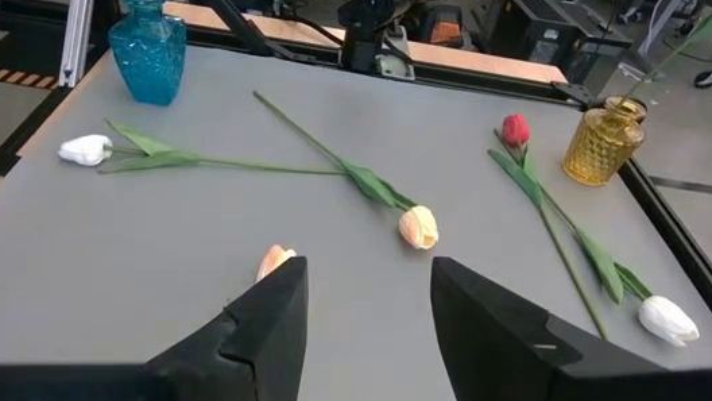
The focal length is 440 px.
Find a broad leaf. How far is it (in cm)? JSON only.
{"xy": [527, 184], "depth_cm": 52.3}
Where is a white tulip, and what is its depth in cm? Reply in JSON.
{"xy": [666, 322], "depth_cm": 38.4}
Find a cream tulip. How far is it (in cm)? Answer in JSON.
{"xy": [417, 223], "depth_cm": 41.9}
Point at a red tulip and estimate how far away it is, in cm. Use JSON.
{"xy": [515, 128], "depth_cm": 58.0}
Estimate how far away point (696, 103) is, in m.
2.847
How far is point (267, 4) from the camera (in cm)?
257.4
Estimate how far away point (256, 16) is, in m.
0.751
